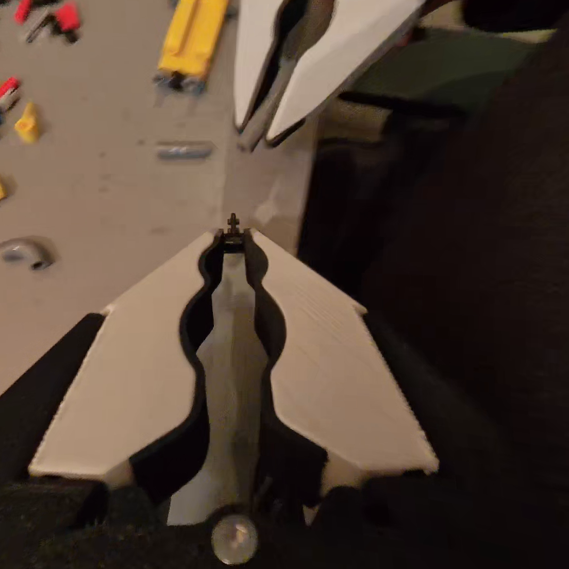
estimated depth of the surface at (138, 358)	81 mm
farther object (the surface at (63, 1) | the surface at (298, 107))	The surface at (63, 1)
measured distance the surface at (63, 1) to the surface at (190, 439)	254 mm
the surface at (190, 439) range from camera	69 mm
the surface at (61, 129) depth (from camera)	185 mm
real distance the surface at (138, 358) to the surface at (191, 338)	14 mm
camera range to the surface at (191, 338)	92 mm
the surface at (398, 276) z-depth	207 mm
